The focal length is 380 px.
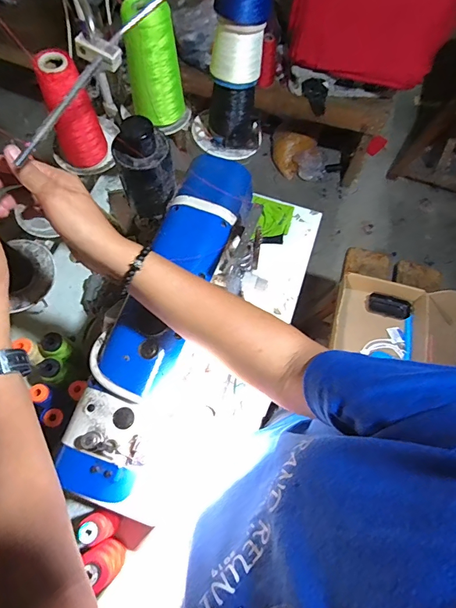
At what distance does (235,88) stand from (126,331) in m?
0.413

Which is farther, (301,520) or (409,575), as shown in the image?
(301,520)

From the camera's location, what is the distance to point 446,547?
188 millimetres

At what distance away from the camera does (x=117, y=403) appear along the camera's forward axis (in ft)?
1.417

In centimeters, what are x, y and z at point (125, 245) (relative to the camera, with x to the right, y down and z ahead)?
(-9.9, -5.7, 36.8)

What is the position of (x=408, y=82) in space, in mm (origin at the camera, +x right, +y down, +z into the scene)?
(624, -764, 1310)

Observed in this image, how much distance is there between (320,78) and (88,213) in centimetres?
131.7

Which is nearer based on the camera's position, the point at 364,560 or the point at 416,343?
the point at 364,560

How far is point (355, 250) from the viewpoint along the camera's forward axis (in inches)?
43.11

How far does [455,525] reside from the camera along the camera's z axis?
0.193 metres

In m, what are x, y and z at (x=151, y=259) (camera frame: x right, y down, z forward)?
(-0.074, -0.043, 0.368)

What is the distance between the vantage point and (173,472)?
711mm

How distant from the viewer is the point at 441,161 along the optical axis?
5.769 feet

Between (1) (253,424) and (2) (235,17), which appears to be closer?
(2) (235,17)

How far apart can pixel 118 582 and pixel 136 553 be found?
0.153 ft

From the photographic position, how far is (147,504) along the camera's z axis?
0.680 m

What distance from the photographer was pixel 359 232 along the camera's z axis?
70.49 inches

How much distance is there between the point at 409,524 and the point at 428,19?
5.429 ft

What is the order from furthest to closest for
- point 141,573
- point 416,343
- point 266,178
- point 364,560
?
1. point 266,178
2. point 416,343
3. point 141,573
4. point 364,560

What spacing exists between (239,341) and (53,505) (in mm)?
202

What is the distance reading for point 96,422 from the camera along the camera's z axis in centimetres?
42.0

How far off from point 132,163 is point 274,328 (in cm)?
27.5

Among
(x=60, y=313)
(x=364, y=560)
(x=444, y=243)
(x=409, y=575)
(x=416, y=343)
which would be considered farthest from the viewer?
(x=444, y=243)
